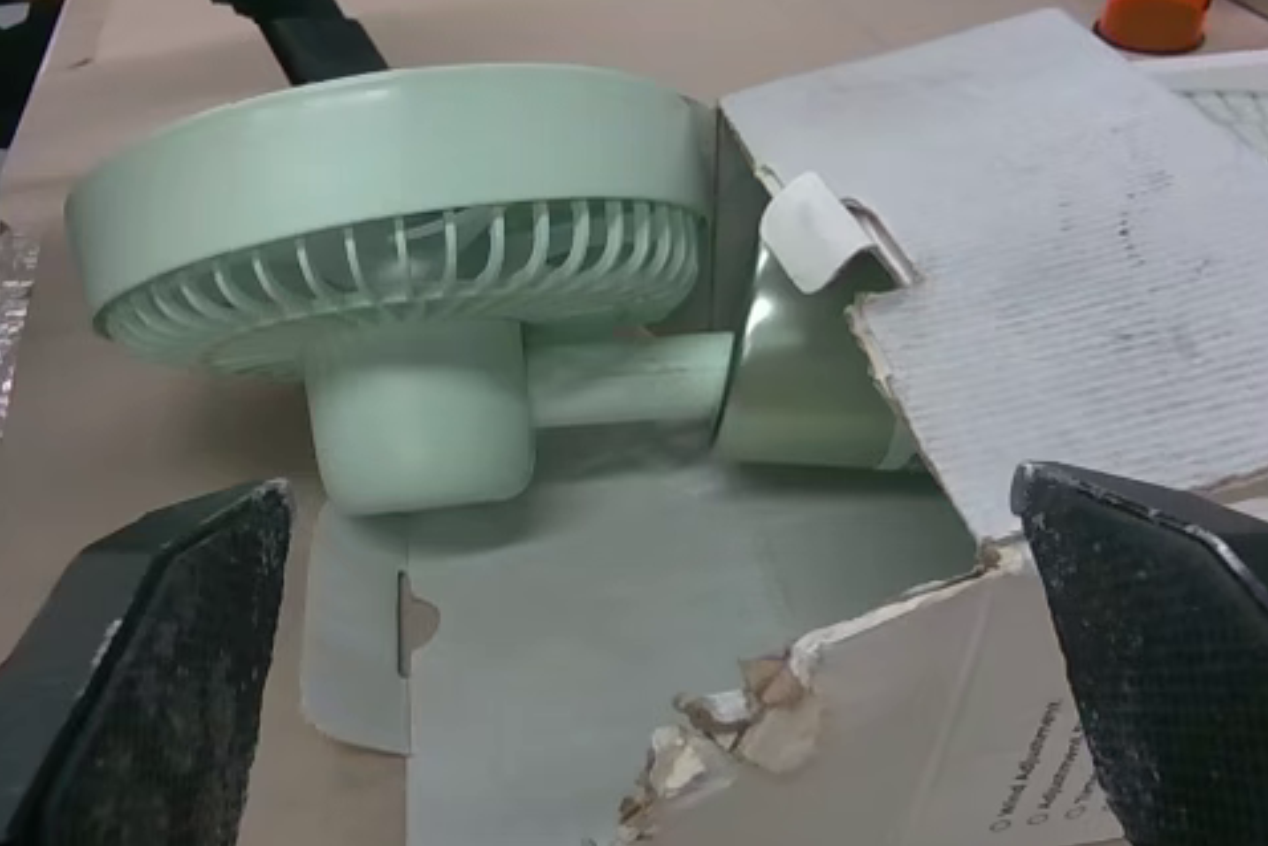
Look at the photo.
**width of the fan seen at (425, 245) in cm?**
12.1 cm

